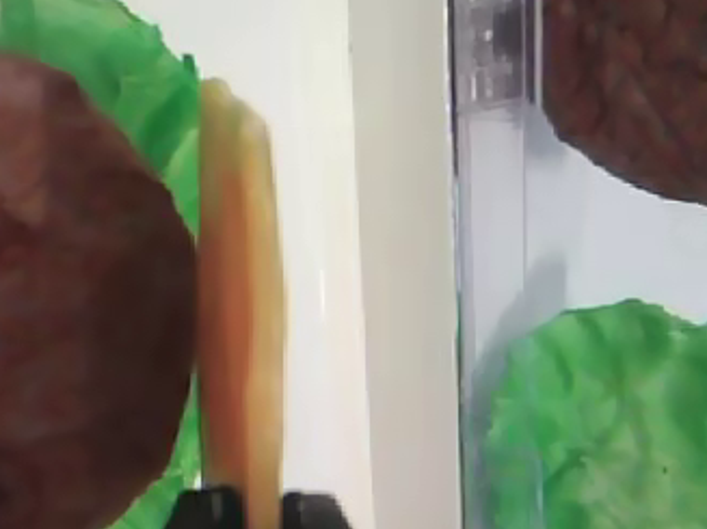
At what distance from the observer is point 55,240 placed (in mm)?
165

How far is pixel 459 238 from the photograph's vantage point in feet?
0.861

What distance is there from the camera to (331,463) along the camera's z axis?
275 millimetres

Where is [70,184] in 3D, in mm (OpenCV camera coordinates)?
(-45, -13, 166)

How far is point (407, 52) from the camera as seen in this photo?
0.251m

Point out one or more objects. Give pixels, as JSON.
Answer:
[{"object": "cheese", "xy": [238, 299]}]

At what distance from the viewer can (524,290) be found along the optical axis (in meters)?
0.315

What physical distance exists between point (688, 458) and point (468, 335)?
64 millimetres

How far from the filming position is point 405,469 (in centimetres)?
28.1

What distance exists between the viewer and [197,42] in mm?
229

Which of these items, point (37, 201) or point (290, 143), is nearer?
point (37, 201)

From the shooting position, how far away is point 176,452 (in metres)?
0.190

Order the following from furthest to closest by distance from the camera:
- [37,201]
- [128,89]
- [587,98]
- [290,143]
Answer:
1. [587,98]
2. [290,143]
3. [128,89]
4. [37,201]

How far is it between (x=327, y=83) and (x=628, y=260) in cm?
13.6

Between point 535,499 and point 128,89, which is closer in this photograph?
point 128,89

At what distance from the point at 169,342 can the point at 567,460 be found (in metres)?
0.163

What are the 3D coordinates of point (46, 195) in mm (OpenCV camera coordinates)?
(-48, -11, 163)

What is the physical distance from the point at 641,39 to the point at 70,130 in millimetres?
155
